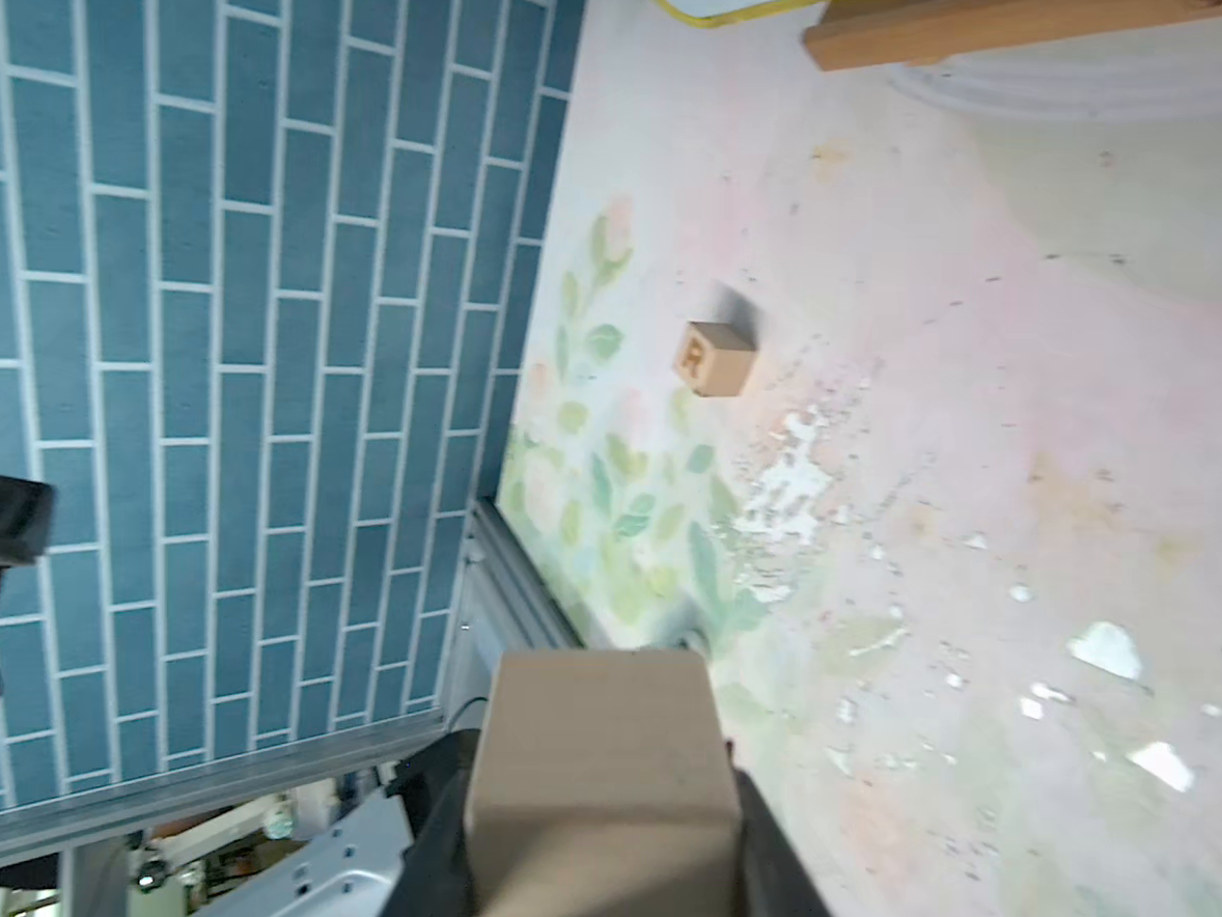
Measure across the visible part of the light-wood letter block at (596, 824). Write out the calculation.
Real size ≈ 3.0 cm
Opposite edges: (464, 824), (743, 824)
Size in pixels = 743 - 464 = 279 px
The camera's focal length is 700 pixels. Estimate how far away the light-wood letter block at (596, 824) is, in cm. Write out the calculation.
Distance = focal length · real size / size in pixels = 700 · 3.0 / 279 = 7.5 cm
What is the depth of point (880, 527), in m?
0.325
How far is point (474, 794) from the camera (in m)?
0.076
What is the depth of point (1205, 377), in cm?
22.3
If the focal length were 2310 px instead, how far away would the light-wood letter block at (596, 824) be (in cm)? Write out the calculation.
Distance = focal length · real size / size in pixels = 2310 · 3.0 / 279 = 24.8 cm
